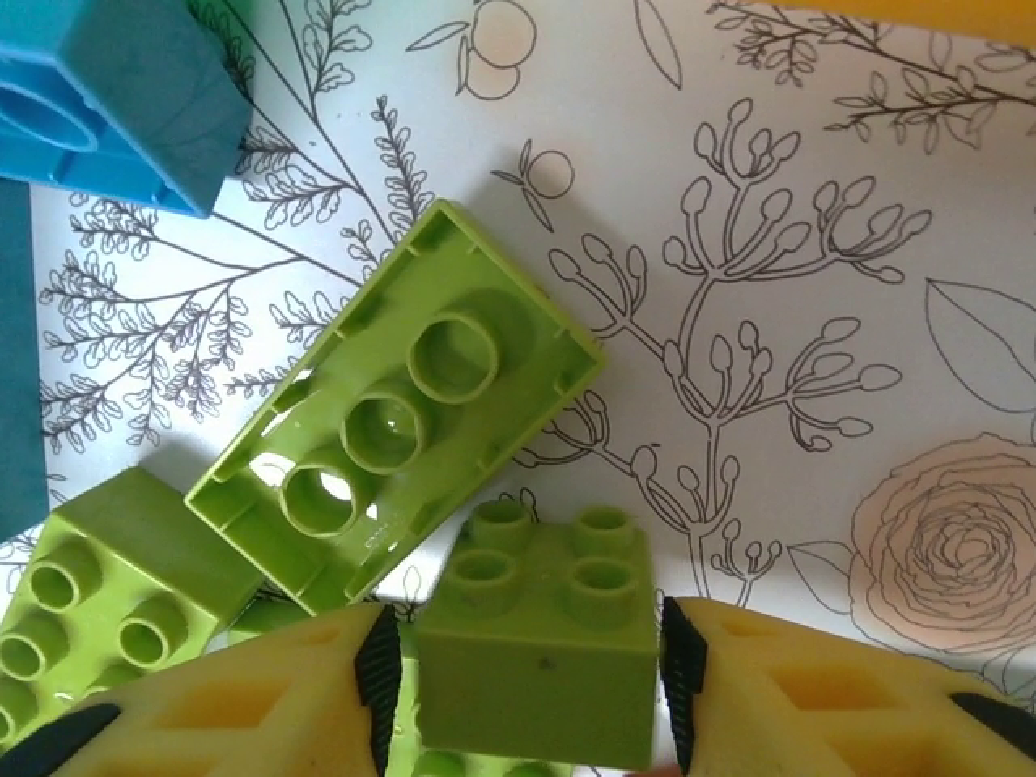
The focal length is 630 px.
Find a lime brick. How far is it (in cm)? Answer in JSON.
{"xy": [538, 640], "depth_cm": 7.9}
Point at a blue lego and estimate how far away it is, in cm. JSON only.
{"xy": [123, 106], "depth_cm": 7.1}
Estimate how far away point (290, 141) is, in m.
0.097
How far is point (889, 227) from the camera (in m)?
0.089
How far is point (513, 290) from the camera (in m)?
0.088
